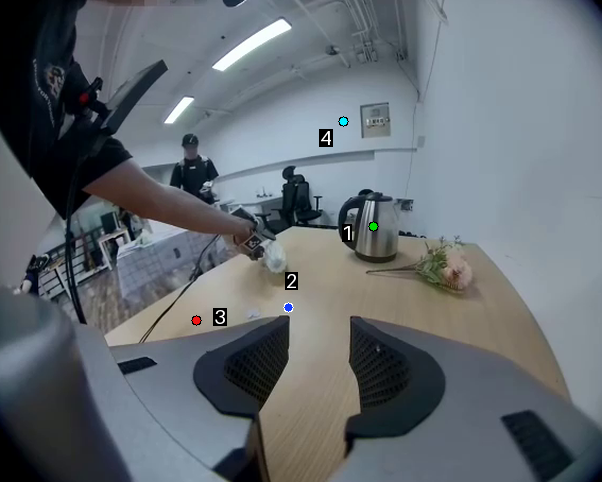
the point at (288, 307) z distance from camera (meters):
0.37
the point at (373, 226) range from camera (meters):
0.48
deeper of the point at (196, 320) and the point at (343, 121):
point at (343, 121)
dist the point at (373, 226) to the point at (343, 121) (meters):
2.65
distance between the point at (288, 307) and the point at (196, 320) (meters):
0.23
